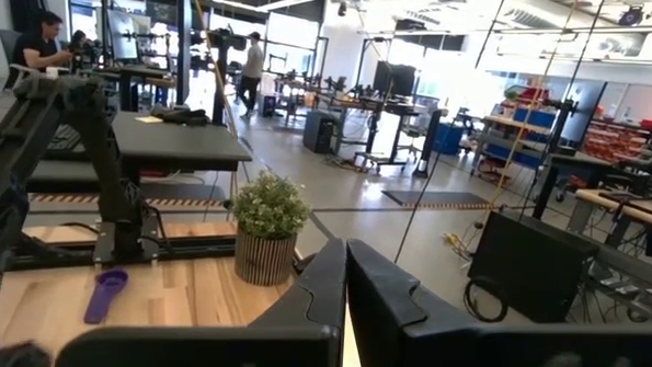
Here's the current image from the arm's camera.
Q: How far from point column 457, row 297 is point column 586, row 247? In metres, please.
A: 0.83
Q: From the camera, how far is point column 437, row 319? In metres, please.
A: 0.06
Q: Out of point column 443, row 124 and point column 586, row 247, which is closer in?
A: point column 586, row 247
